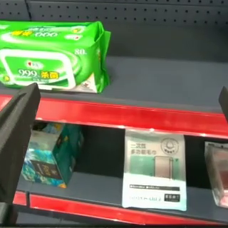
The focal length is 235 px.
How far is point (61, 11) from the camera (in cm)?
61.1
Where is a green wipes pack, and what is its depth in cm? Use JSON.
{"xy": [43, 55], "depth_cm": 34.6}
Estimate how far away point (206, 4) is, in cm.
54.0
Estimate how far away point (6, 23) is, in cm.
39.0
